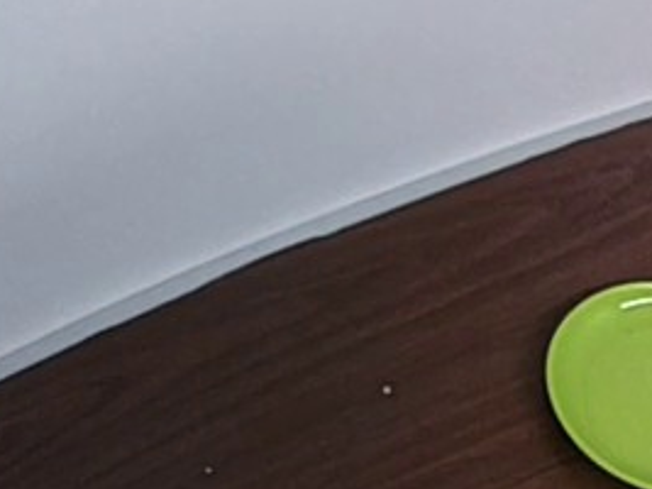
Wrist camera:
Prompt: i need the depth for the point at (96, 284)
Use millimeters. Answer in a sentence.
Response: Its depth is about 539 mm.

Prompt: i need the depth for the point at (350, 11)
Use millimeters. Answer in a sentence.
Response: Its depth is about 506 mm.

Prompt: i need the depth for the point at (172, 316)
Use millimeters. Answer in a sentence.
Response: Its depth is about 521 mm.

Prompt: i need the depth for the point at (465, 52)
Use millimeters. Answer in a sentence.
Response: Its depth is about 560 mm.

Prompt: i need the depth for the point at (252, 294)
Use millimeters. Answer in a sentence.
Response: Its depth is about 527 mm.

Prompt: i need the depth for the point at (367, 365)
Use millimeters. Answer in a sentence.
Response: Its depth is about 477 mm.

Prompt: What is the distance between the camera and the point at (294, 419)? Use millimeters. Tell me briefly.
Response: Estimated at 456 mm.

